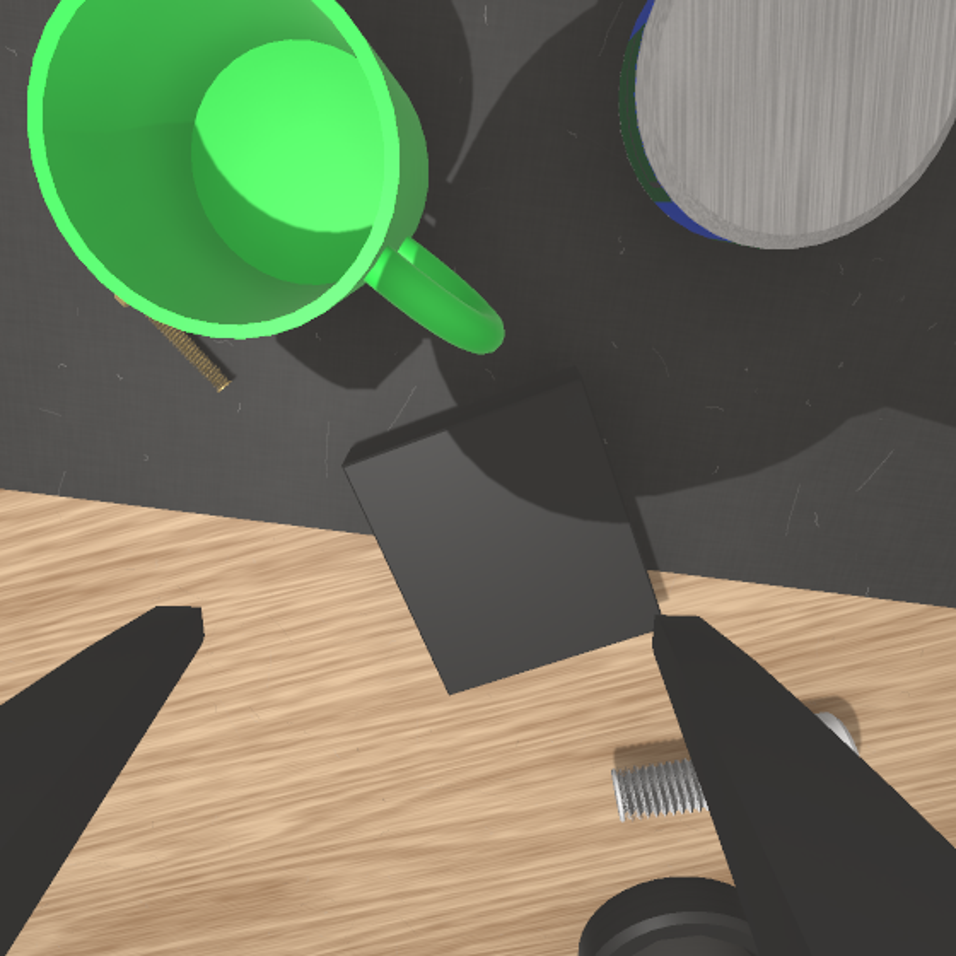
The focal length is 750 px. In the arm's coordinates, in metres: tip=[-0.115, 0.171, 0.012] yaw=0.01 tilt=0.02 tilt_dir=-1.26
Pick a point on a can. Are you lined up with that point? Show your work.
Can: at (786, 111)
Going straight down, the gripper lands at: (452, 440)
Error right in the image ≈ 0.086 m
Error up in the image ≈ 0.094 m
Image right, in the arm's axes = (cos(yaw), sin(yaw)) = (cos(0.01), sin(0.01)) = (1.000, 0.010)
Image up, in the arm's axes = (-sin(yaw), cos(yaw)) = (-0.010, 1.000)
Move = error right * image right + error up * image up = 0.086 * (1.000, 0.010) + 0.094 * (-0.010, 1.000) = (0.085, 0.095) m
New position = tip + move = (-0.115, 0.171) + (0.085, 0.095) = (-0.030, 0.266) m
Distance to move = sqrt(0.085^2 + 0.095^2) = 0.127 m
Lined up (within 0.02 m)? 0.127 >= 0.02, so no
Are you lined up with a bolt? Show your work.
Bolt: at (188, 350)
Going straight down, the gripper lands at: (452, 440)
Error right in the image ≈ -0.085 m
Error up in the image ≈ 0.025 m
Image right, in the arm's axes = (cos(yaw), sin(yaw)) = (cos(0.01), sin(0.01)) = (1.000, 0.010)
Image up, in the arm's axes = (-sin(yaw), cos(yaw)) = (-0.010, 1.000)
Move = error right * image right + error up * image up = -0.085 * (1.000, 0.010) + 0.025 * (-0.010, 1.000) = (-0.085, 0.024) m
New position = tip + move = (-0.115, 0.171) + (-0.085, 0.024) = (-0.200, 0.195) m
Distance to move = sqrt((-0.085)^2 + 0.024^2) = 0.088 m
Lined up (within 0.02 m)? 0.088 >= 0.02, so no
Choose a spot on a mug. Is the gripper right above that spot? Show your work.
Mug: at (238, 166)
Going straight down, the gripper lands at: (452, 440)
Error right in the image ≈ -0.065 m
Error up in the image ≈ 0.081 m
Image right, in the arm's axes = (cos(yaw), sin(yaw)) = (cos(0.01), sin(0.01)) = (1.000, 0.010)
Image up, in the arm's axes = (-sin(yaw), cos(yaw)) = (-0.010, 1.000)
Move = error right * image right + error up * image up = -0.065 * (1.000, 0.010) + 0.081 * (-0.010, 1.000) = (-0.066, 0.080) m
New position = tip + move = (-0.115, 0.171) + (-0.066, 0.080) = (-0.181, 0.251) m
Distance to move = sqrt((-0.066)^2 + 0.080^2) = 0.104 m
Lined up (within 0.02 m)? 0.104 >= 0.02, so no
